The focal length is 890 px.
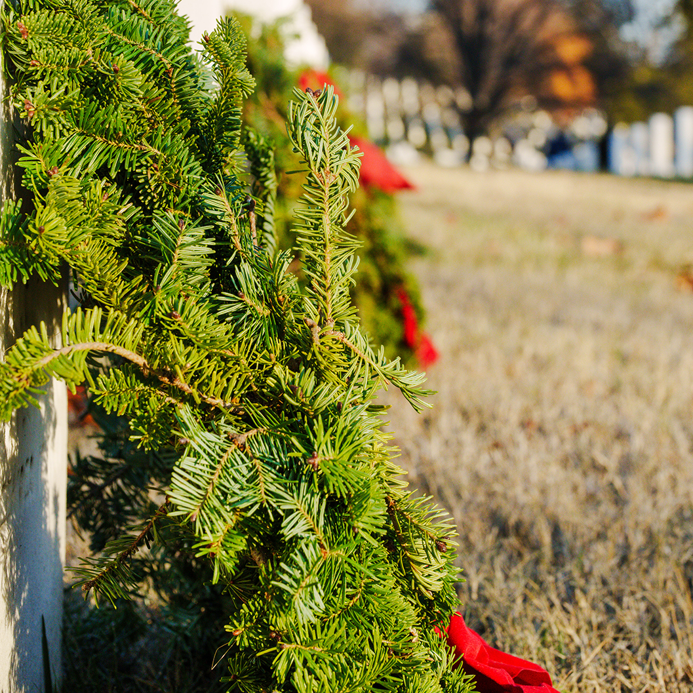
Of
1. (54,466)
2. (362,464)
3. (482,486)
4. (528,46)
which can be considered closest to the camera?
(362,464)

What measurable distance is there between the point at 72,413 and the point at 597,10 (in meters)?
29.1

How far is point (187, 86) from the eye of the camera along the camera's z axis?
1044 mm

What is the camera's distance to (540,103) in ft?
92.9

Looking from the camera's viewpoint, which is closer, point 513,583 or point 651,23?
point 513,583

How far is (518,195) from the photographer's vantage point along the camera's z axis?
29.4 feet

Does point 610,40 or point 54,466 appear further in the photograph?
point 610,40

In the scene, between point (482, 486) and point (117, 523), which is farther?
point (482, 486)

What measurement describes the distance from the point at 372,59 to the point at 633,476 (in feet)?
92.4

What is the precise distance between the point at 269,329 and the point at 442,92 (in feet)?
91.6

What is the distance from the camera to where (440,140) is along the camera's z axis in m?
27.1

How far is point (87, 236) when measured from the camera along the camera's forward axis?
942 millimetres

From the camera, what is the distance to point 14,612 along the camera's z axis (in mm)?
1090

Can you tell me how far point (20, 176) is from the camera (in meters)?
1.04

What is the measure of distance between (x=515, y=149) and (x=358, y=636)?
28.6 m

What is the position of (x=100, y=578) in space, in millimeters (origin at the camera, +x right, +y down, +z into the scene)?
(-283, 267, 1041)

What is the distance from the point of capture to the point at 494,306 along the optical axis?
3.84 m

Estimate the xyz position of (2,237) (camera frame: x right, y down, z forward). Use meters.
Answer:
(-0.34, -0.11, 0.89)

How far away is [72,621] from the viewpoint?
4.75 ft

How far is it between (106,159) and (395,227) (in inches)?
82.0

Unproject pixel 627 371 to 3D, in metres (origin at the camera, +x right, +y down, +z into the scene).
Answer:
(0.93, 0.08, 2.92)

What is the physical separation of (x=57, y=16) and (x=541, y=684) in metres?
0.95

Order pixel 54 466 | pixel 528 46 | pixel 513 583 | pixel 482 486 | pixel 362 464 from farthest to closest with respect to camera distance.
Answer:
pixel 528 46 > pixel 482 486 > pixel 513 583 > pixel 54 466 > pixel 362 464
